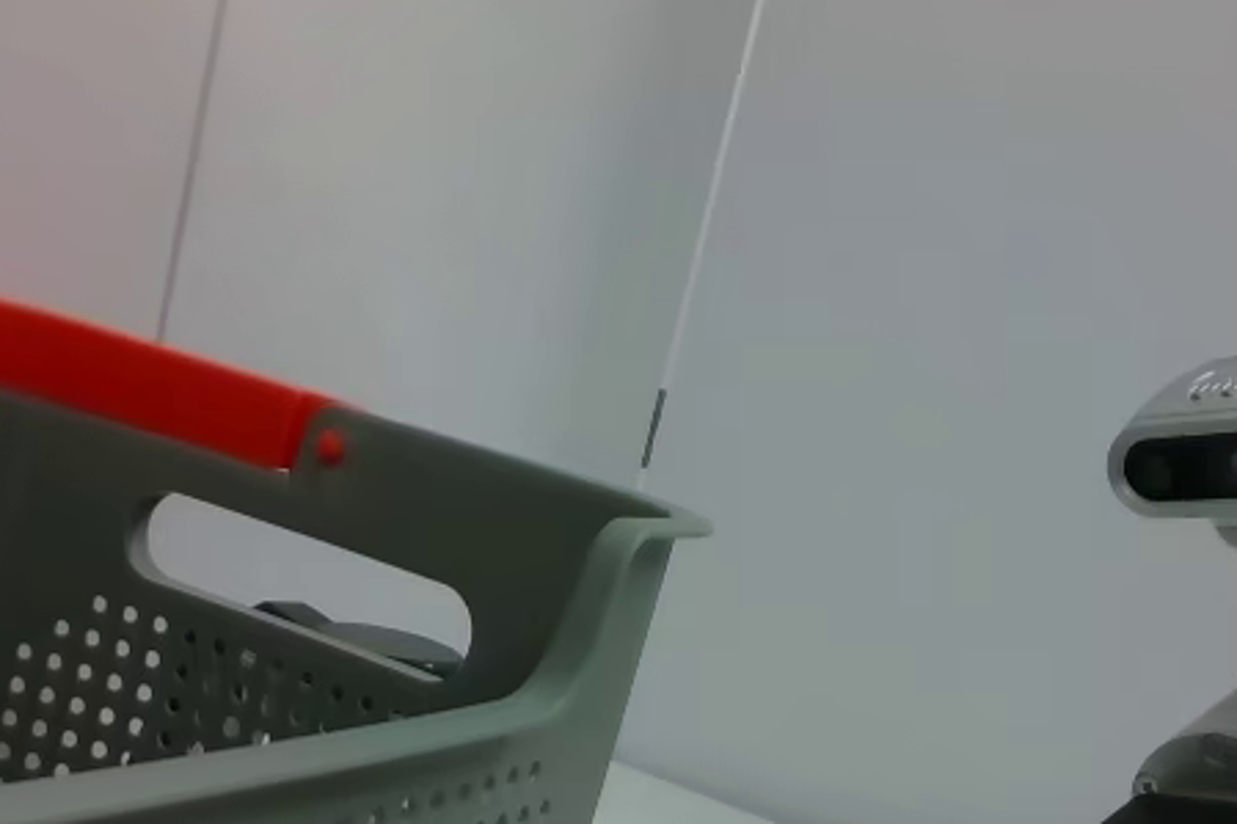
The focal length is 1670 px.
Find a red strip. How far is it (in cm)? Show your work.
Location: (53, 351)
Opposite edges: (39, 397), (59, 314)
Size in the image = sqrt((59 - 39)**2 + (397 - 314)**2) = 85 px
Real size ~ 2.4 cm
Distance from the camera = focal length * real size / size in the image = 1670 * 2.4 / 85 = 47.2 cm
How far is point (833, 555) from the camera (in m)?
0.893
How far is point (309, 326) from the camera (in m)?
0.641
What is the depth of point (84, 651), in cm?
48.2
